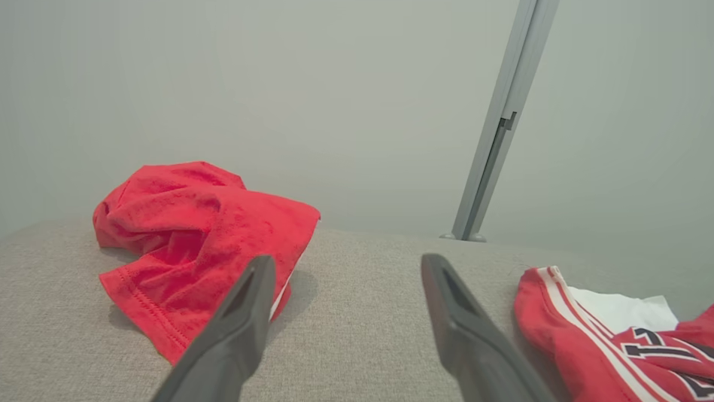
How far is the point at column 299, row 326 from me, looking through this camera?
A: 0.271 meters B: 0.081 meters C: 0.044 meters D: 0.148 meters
A
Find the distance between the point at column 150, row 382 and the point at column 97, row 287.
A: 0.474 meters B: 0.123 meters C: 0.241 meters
B
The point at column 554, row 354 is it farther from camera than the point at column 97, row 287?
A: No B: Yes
A
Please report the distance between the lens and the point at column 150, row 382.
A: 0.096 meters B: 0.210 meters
B
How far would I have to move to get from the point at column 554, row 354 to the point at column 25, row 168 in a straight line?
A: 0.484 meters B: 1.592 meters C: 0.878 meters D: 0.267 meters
C
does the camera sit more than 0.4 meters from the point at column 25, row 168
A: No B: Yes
B
